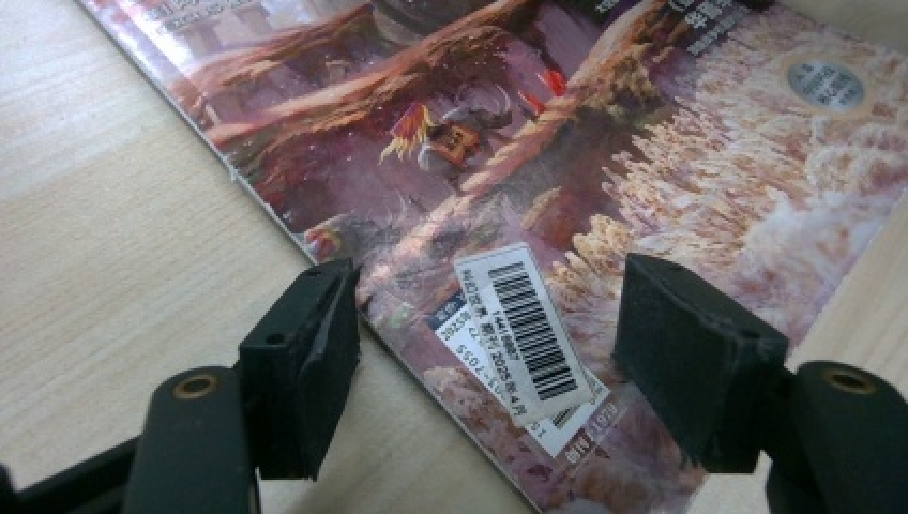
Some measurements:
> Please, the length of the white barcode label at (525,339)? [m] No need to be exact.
0.04 m
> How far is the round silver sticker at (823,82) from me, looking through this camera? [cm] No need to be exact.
15 cm
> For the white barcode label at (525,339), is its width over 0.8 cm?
Yes
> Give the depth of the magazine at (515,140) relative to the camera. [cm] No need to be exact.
13 cm
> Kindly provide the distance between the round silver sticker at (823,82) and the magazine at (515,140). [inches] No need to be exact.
4 in
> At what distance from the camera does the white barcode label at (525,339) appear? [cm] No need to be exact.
10 cm
